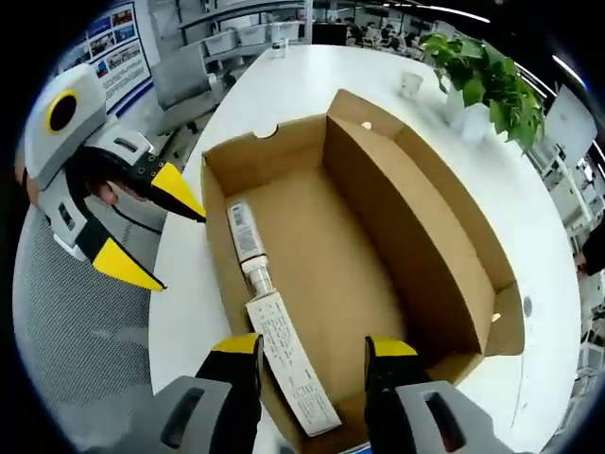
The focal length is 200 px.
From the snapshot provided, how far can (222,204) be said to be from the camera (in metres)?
0.211

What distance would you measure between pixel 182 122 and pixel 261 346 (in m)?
1.645

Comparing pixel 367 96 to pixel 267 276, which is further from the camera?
pixel 367 96

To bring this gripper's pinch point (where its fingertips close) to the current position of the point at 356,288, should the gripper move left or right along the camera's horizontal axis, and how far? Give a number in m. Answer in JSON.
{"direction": "right", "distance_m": 0.037}

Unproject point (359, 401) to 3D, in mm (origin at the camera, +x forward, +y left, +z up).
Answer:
(137, -44, -145)

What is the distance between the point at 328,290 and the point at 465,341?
0.145 m

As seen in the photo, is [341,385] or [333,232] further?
[333,232]

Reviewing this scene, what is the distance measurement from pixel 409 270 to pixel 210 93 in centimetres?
190.9

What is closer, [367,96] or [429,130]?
[429,130]

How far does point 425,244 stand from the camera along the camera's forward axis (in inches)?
5.64

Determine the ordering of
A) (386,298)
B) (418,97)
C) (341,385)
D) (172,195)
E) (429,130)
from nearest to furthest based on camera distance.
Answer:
1. (172,195)
2. (341,385)
3. (386,298)
4. (429,130)
5. (418,97)

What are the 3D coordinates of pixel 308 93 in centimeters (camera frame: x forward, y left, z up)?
(40.8, 0.7, 38.2)

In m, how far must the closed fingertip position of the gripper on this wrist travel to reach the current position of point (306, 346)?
0.072

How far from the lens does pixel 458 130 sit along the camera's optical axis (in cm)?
35.5

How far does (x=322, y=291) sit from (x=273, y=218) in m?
0.107

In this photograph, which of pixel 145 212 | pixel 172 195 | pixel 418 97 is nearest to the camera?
pixel 172 195

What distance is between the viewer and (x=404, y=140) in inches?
10.74

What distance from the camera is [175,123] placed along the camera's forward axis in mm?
1049

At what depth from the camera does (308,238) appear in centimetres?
23.1

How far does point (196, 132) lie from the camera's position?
1309 millimetres

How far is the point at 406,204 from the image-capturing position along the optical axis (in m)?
0.151

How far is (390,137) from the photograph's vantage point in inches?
11.08

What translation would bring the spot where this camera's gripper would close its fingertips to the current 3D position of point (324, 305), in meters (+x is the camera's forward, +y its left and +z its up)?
(0.071, -0.003, -0.010)

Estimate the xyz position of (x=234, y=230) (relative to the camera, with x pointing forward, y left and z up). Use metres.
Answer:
(0.203, 0.082, 0.013)

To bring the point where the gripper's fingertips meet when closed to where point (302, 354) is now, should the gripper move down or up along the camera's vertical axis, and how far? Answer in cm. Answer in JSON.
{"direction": "down", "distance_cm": 2.2}

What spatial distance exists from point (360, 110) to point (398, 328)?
0.889ft

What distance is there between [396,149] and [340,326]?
25.6 centimetres
